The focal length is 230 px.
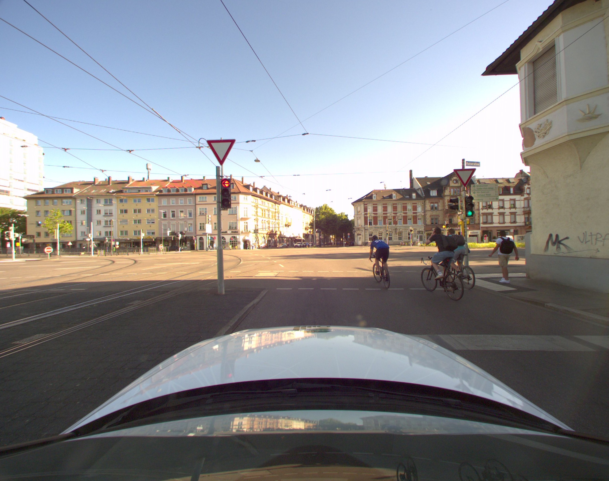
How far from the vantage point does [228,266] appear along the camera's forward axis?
13.1 metres

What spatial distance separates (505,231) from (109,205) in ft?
254

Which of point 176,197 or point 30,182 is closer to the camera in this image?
point 176,197

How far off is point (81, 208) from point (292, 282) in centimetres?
7756

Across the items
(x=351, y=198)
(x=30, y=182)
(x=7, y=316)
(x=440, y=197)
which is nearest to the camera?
(x=7, y=316)

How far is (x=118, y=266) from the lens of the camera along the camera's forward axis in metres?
15.0

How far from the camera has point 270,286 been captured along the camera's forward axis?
24.2ft

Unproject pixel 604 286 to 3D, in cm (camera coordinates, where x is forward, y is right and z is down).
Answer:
(569, 738, 118)

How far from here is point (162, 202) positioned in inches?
2310

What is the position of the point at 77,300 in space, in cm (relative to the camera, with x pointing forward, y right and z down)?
(575, -582, 154)

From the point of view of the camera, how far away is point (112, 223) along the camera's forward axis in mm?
58523

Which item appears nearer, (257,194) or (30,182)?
(257,194)

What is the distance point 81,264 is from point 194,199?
43027mm

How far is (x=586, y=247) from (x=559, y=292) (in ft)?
5.01

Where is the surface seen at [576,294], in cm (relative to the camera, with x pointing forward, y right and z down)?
(557, 655, 133)

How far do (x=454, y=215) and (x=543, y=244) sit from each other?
5732 cm

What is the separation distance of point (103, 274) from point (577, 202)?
59.8 ft

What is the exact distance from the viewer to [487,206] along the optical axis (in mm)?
57156

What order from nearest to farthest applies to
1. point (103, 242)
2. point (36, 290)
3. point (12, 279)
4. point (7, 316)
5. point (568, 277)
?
point (7, 316), point (568, 277), point (36, 290), point (12, 279), point (103, 242)

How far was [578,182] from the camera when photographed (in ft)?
20.2

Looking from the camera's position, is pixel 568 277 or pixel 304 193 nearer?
pixel 568 277

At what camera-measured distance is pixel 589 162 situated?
593cm

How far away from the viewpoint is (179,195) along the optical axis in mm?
57957
